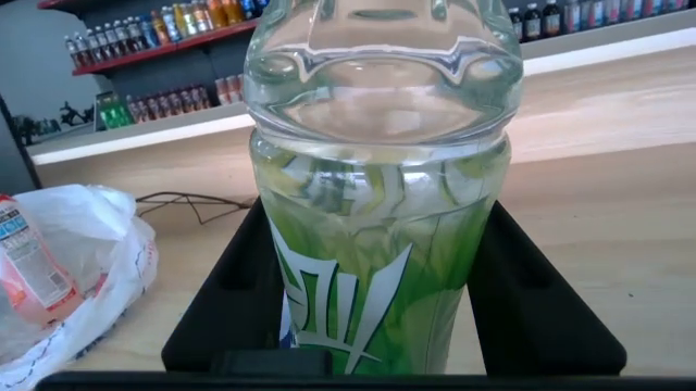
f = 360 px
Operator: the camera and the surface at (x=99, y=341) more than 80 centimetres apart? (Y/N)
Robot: N
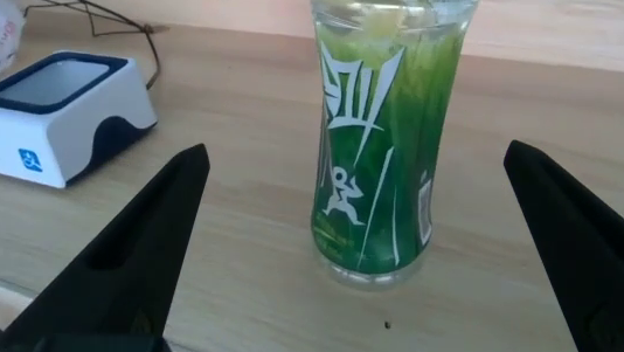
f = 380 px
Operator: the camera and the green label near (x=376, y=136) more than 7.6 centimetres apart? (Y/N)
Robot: Y
